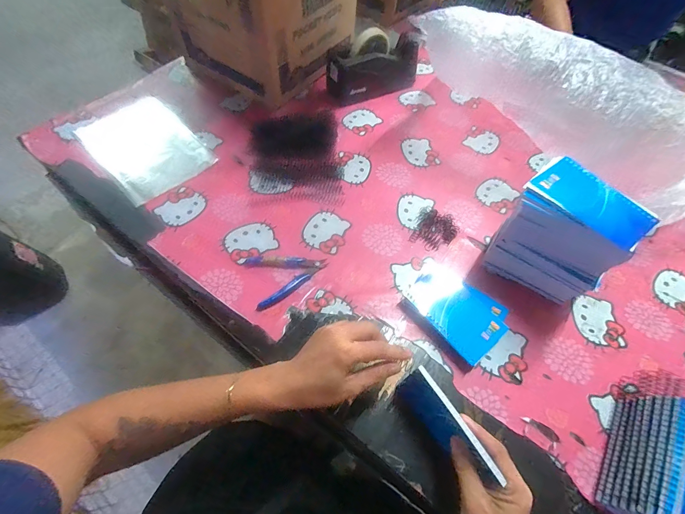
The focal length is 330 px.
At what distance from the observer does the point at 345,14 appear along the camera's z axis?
2.499 feet

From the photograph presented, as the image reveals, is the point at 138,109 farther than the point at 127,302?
No

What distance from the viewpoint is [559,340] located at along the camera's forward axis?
48.3 cm

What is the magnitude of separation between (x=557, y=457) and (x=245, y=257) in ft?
1.65

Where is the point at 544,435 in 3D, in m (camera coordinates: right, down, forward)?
(0.256, 0.226, 0.415)

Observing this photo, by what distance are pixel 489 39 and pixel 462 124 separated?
0.789 feet

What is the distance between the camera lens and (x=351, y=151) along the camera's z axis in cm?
67.2

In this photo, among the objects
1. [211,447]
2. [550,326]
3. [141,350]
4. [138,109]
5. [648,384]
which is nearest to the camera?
[648,384]

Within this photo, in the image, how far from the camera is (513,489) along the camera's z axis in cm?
31.9

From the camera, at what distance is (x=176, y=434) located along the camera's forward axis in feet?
1.14

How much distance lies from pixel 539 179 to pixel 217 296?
0.47 metres

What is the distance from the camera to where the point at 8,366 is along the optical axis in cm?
128.2

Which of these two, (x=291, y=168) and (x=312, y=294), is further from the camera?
(x=291, y=168)

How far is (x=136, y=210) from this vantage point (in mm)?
564

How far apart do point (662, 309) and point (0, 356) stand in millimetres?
2039

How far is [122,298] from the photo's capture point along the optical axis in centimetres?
139.4

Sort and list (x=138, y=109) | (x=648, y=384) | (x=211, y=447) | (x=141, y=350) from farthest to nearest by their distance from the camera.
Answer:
(x=141, y=350)
(x=138, y=109)
(x=211, y=447)
(x=648, y=384)

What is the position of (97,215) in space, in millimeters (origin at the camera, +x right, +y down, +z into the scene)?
(-416, -70, 557)

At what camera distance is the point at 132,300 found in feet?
4.54

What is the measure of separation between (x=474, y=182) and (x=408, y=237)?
0.20 m

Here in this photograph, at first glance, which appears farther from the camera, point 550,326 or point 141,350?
point 141,350

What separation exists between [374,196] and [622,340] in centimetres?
44.7

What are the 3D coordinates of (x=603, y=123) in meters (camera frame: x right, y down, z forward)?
(0.389, -0.200, 0.489)
